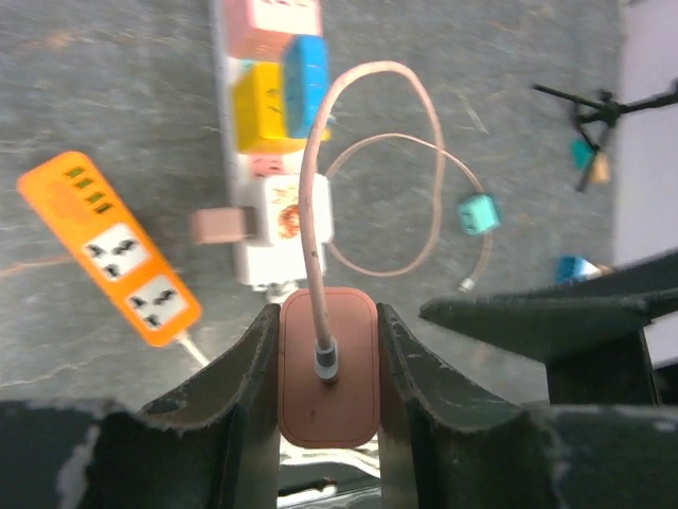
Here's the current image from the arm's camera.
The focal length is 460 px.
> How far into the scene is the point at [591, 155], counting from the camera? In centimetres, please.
72.2 centimetres.
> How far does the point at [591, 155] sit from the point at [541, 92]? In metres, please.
0.137 metres.
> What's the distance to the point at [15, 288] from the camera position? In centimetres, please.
33.6 centimetres.
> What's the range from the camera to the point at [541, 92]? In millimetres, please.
677 millimetres.
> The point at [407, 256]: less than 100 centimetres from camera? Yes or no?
Yes.
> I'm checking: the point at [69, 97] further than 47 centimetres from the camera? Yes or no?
No.
